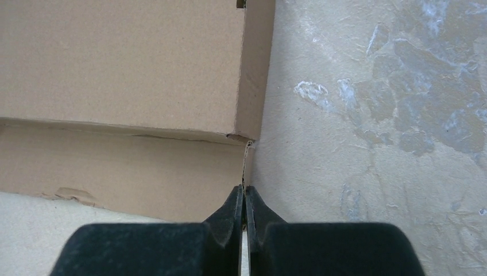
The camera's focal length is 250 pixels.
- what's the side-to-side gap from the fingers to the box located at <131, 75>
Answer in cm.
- 5.9 centimeters left
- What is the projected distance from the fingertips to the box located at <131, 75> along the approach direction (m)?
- about 0.031 meters
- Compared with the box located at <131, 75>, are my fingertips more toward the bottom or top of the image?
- bottom
